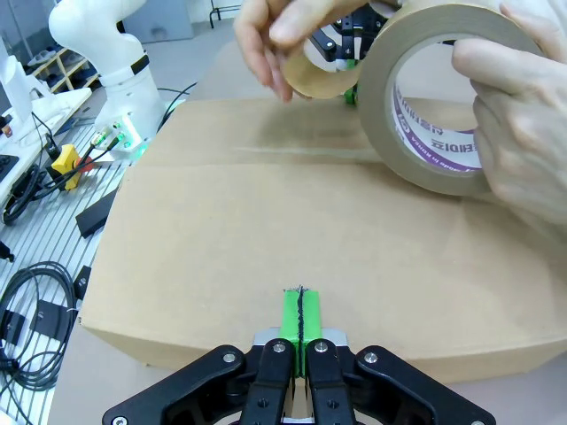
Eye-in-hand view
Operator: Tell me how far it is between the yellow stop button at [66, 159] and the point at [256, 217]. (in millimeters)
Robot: 622 millimeters
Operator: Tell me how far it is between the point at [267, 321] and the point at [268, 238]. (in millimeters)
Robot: 52 millimeters
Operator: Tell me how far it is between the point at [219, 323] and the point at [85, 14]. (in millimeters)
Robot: 559 millimeters
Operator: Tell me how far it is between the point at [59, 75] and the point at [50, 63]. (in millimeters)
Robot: 160 millimeters
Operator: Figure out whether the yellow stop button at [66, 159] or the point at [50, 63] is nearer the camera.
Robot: the yellow stop button at [66, 159]
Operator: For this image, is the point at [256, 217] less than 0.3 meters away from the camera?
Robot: yes
